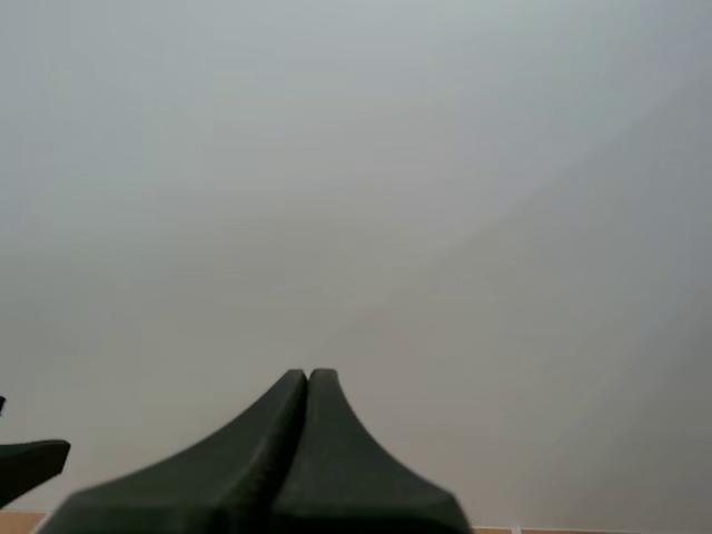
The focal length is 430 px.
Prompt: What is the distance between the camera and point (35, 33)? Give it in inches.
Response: 13.7 in.

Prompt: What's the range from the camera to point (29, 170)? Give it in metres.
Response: 0.398 m.

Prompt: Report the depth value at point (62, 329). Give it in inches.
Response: 18.6 in.

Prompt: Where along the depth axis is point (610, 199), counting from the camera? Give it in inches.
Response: 15.1 in.

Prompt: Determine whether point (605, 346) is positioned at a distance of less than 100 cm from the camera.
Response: Yes.

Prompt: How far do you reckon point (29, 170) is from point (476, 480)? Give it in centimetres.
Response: 57.9 cm.

